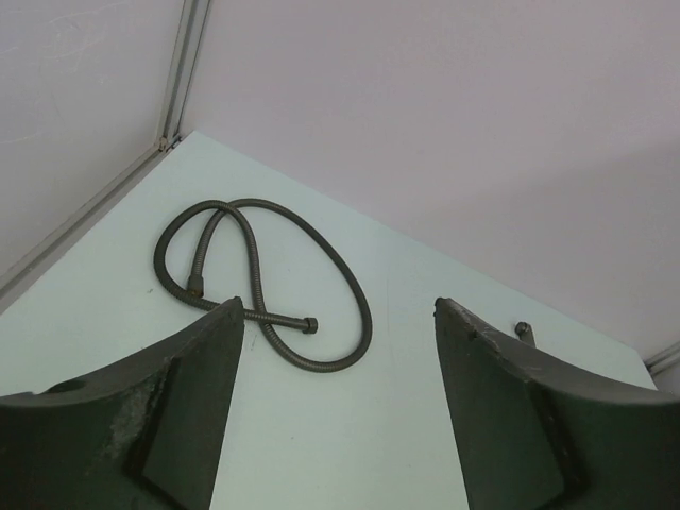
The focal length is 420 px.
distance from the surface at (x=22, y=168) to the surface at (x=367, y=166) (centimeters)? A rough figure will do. Roughly 51 centimeters in a straight line.
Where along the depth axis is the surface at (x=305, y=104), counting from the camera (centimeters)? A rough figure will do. Close to 71 centimeters.
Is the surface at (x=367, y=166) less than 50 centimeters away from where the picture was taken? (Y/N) N
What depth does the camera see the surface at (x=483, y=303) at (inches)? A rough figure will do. The depth is 32 inches.
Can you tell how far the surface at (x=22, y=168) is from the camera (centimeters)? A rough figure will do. That's 44 centimeters.
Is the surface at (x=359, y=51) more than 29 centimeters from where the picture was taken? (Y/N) Y
